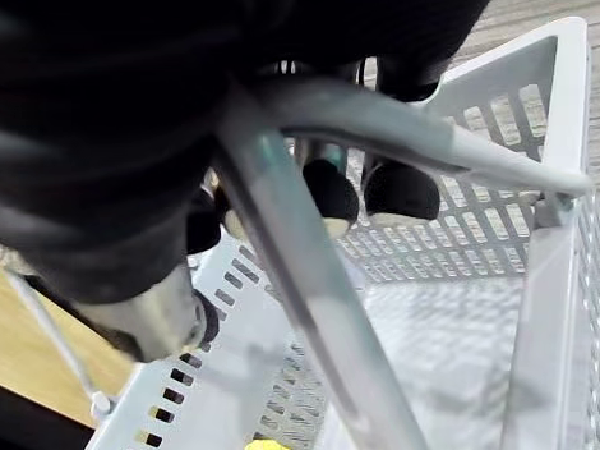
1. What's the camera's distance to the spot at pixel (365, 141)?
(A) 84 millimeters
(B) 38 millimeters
A
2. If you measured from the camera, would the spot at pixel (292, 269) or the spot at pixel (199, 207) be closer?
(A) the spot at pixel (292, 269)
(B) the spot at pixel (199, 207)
A
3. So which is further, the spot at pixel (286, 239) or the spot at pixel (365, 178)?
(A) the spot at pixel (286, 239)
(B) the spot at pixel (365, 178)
B
